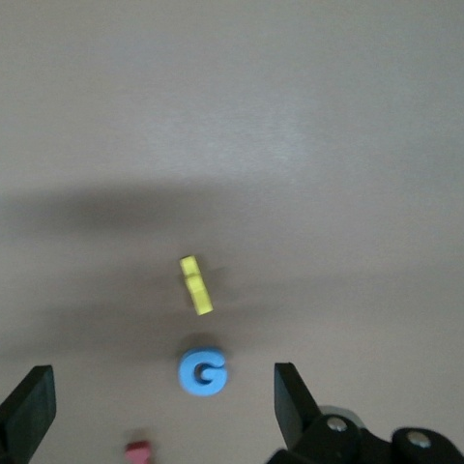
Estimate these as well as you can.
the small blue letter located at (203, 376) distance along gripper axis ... 7.8 centimeters
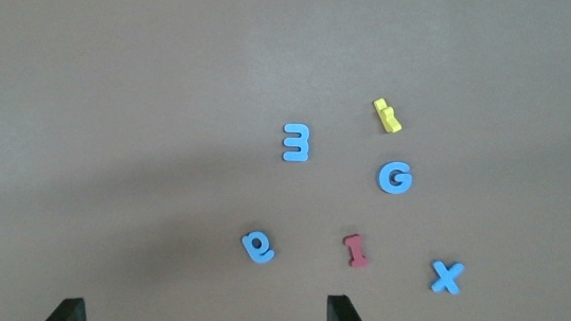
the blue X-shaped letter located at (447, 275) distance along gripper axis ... 22.9 centimeters
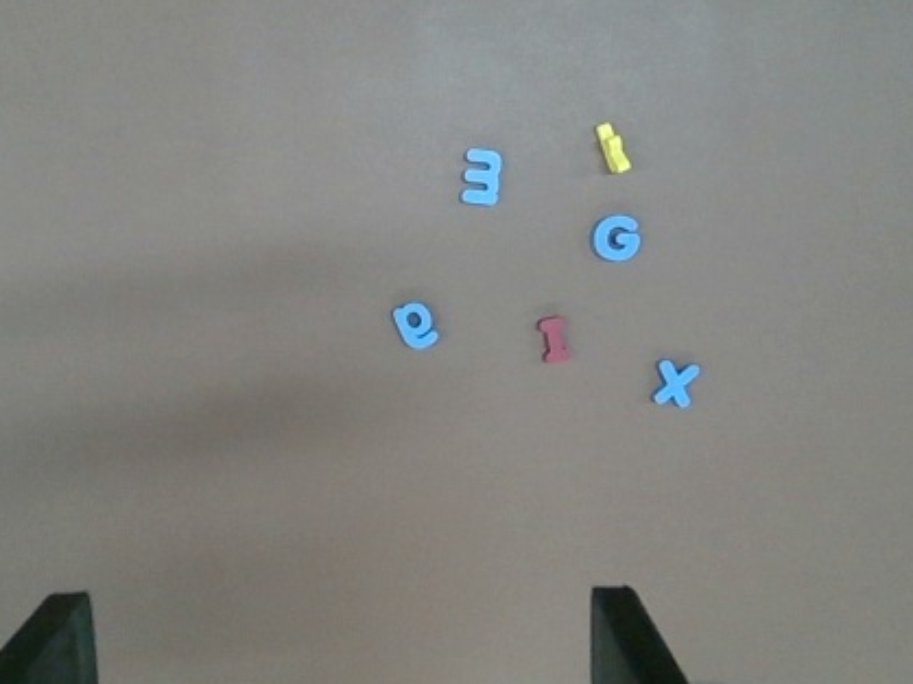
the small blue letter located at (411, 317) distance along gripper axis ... 42.7 centimeters
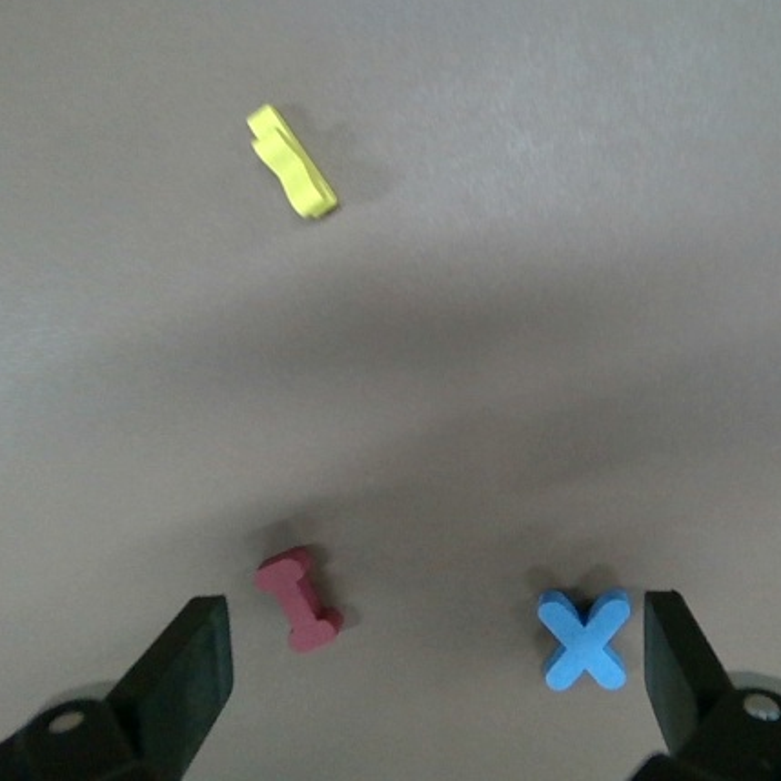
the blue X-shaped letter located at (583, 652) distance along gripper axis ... 5.4 centimeters
